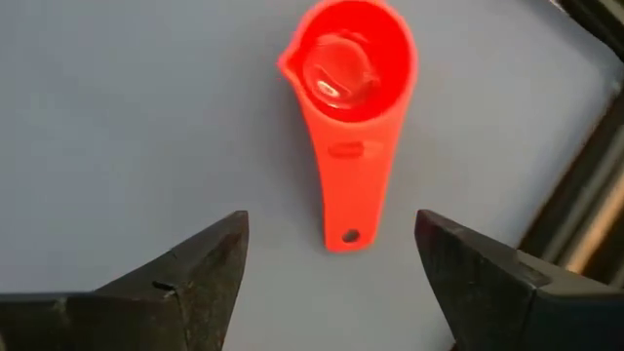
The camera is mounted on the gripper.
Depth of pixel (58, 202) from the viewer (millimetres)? 175
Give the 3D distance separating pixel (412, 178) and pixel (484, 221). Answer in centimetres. 6.4
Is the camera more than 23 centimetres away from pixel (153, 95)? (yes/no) No
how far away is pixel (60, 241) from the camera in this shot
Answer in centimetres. 17.6
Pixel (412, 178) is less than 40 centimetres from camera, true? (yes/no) Yes
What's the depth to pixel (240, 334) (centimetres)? 19.6
